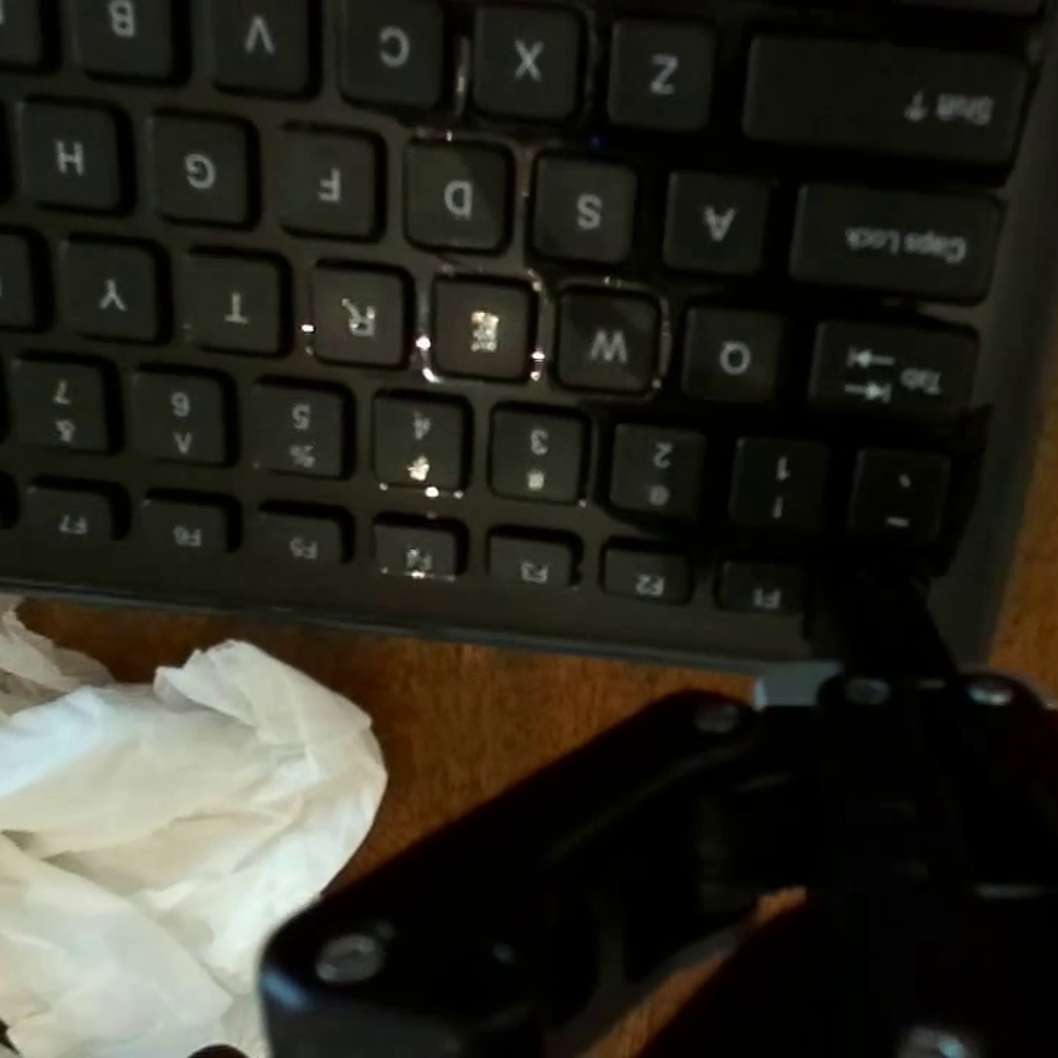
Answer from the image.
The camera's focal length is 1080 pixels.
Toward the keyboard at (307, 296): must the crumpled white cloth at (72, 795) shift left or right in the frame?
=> right
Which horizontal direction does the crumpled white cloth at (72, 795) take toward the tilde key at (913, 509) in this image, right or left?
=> right
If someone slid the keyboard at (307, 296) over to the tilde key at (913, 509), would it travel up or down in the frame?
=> down
